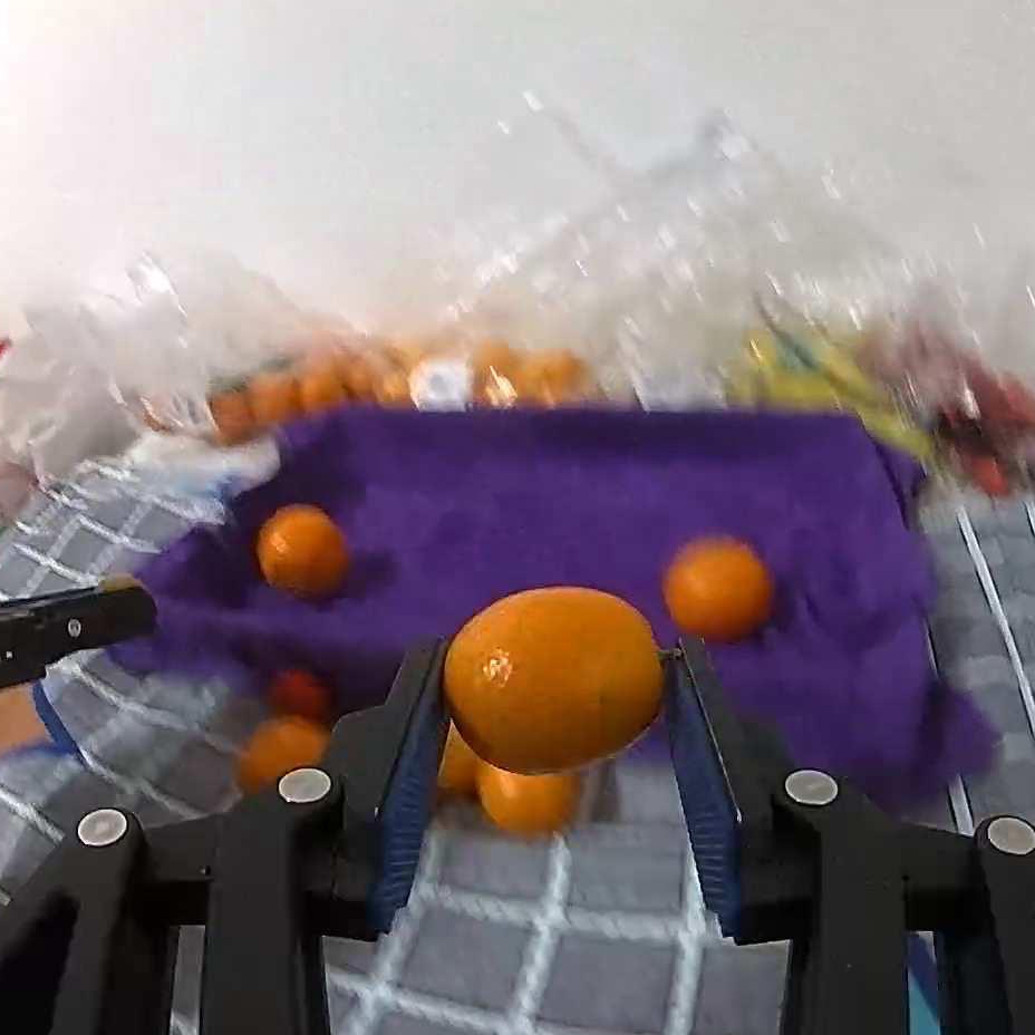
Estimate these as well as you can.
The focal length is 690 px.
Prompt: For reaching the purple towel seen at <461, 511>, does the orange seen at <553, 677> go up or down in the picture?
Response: Up

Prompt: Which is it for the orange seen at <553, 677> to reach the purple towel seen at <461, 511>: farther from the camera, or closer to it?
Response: Farther

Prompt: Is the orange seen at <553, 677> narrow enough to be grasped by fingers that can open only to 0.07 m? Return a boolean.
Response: True

